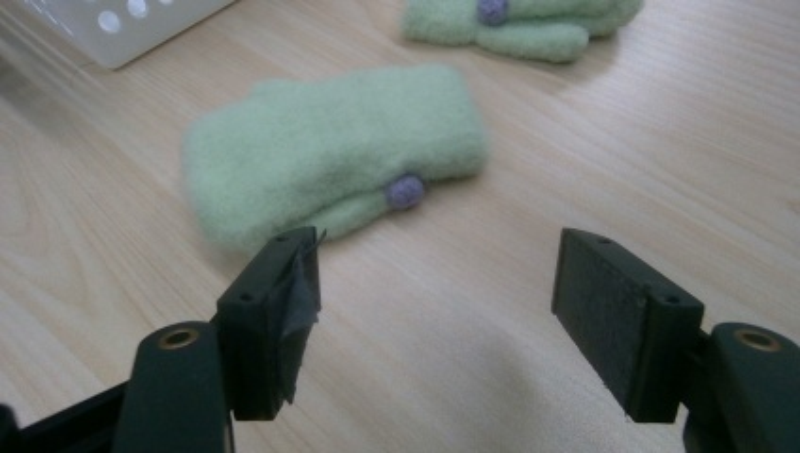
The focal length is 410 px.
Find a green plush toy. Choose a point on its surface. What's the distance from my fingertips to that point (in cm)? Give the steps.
Where the fingertips would meet: at (431, 250), depth ≈ 11.2 cm
Green plush toy: at (523, 29), depth ≈ 19.6 cm
Forward = object depth - fingertip depth = 19.6 - 11.2 = 8.4 cm
Right of the fingertips ≈ 5.1 cm
Down from the fingertips ≈ -10.1 cm
Total distance = √(forward² + right² + down²) = √(8.4² + 5.1² + (-10.1)²) = 14.1 cm
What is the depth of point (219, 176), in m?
0.15
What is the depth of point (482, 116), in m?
0.18
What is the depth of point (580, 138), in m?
0.17
